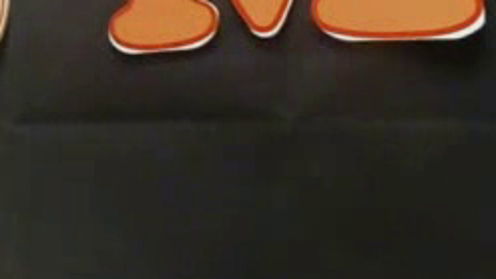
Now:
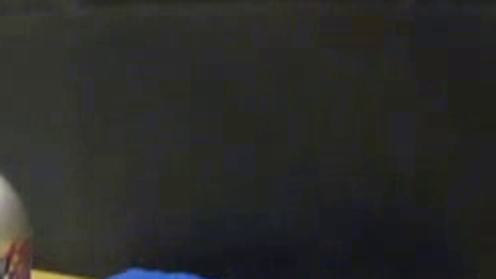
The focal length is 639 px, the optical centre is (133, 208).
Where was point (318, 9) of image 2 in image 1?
[214, 126]
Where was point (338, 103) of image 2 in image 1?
[235, 209]
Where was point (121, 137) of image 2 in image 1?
[55, 240]
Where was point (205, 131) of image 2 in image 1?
[126, 234]
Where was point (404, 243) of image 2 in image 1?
out of view
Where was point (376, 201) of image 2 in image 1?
out of view
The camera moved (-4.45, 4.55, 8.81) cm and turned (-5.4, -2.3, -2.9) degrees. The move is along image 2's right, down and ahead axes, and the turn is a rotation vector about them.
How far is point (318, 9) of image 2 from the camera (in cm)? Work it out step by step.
Same point in image 1: (214, 126)
Lens distortion: too large to triangulate
Estimated depth ≈ 47.0 cm
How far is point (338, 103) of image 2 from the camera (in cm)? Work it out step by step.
Same point in image 1: (235, 209)
Lens distortion: too large to triangulate
Estimated depth ≈ 47.8 cm
